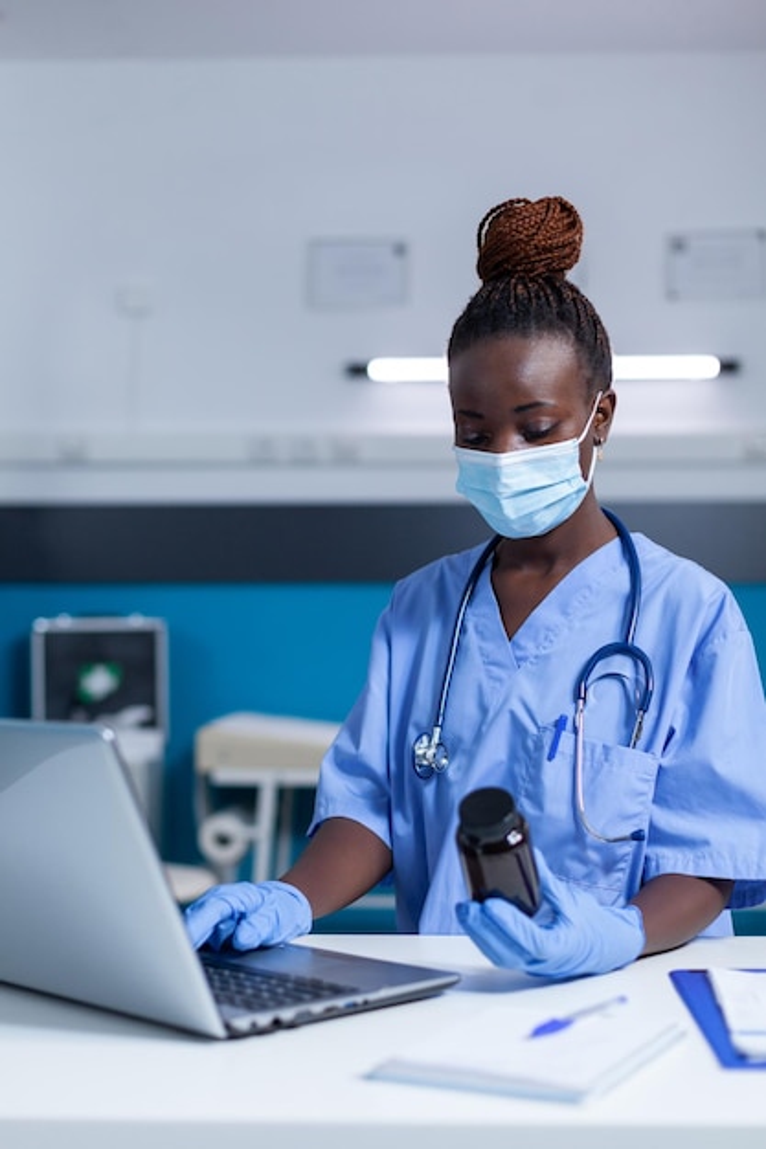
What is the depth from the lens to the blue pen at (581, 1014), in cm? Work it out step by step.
Edge pixels: (528, 1034), (626, 1003)
Physical size across the view ≈ 6.2 cm
Size in pixels = √((626 - 528)² + (1034 - 1003)²) = 103 px
Focal length ≈ 1510 px
Depth = focal length × physical size / size in pixels = 1510 × 6.2 / 103 = 90.9 cm
